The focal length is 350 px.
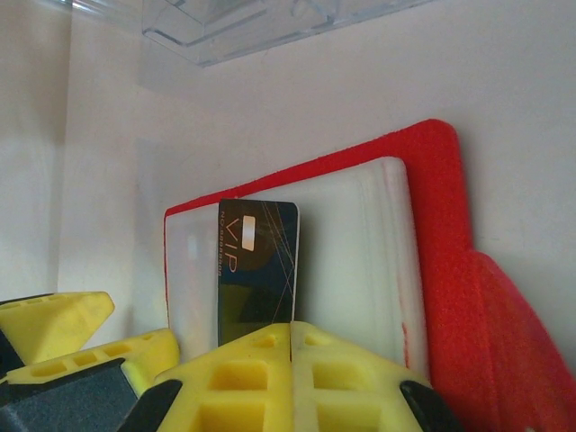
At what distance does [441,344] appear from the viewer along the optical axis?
0.247ft

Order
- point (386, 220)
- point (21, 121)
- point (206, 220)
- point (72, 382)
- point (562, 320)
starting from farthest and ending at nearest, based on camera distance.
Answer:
1. point (21, 121)
2. point (206, 220)
3. point (72, 382)
4. point (386, 220)
5. point (562, 320)

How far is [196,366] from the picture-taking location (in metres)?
0.069

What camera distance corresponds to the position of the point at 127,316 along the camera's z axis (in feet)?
0.838

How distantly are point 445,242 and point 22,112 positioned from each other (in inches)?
27.74

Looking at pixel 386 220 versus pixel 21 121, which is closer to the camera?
pixel 386 220

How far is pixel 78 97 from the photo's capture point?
19.50 inches

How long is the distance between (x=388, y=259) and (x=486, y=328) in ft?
0.078

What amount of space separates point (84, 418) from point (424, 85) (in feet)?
0.483

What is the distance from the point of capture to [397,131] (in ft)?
0.287

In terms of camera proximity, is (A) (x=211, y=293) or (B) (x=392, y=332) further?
(A) (x=211, y=293)

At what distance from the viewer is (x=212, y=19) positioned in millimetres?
174

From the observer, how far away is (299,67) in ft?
0.396

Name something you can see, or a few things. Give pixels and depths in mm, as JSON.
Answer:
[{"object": "dark card", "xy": [256, 270], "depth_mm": 105}, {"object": "card holder", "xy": [445, 225], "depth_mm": 76}]

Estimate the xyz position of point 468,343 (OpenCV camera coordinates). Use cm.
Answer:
(3.7, 2.6, 7.2)

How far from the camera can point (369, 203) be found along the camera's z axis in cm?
8.7

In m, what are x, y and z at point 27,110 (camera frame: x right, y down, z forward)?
(-0.428, -0.175, 0.578)
